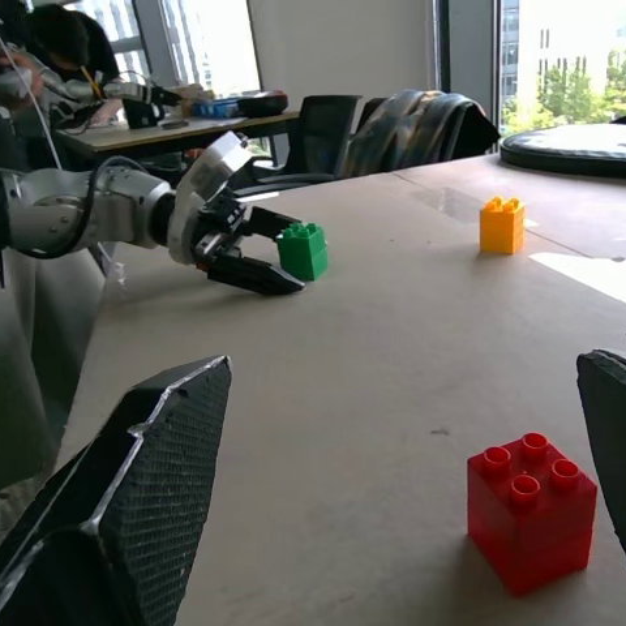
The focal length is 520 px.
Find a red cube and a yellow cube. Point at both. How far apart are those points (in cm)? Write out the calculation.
Red cube: pixel (532, 498), depth ≈ 15.9 cm
Yellow cube: pixel (501, 218), depth ≈ 42.8 cm
Gap in the image plane ≈ 15.1 cm
Depth gap = 42.8 - 15.9 = 26.9 cm
Distance = sqrt(gap in the image plane^2 + depth gap^2) = sqrt(15.1^2 + 26.9^2) = 30.8 cm
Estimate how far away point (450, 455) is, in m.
0.233
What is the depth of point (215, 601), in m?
0.183
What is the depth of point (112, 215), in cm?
41.6
